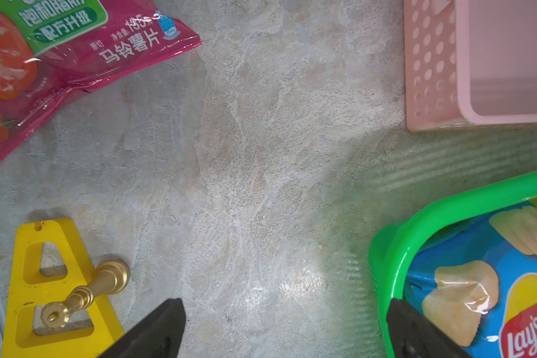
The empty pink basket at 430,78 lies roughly 21 cm from the fingertips.
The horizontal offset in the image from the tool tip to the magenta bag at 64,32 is 15 cm left.
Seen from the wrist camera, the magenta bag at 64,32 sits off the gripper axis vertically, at 10 cm up.
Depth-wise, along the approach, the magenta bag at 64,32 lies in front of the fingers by 12 cm.
